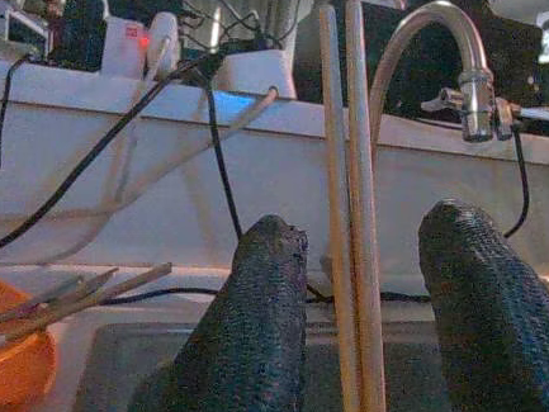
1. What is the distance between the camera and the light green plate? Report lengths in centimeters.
I can't spot any light green plate.
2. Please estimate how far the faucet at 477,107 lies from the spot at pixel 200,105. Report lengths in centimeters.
27.3 centimeters
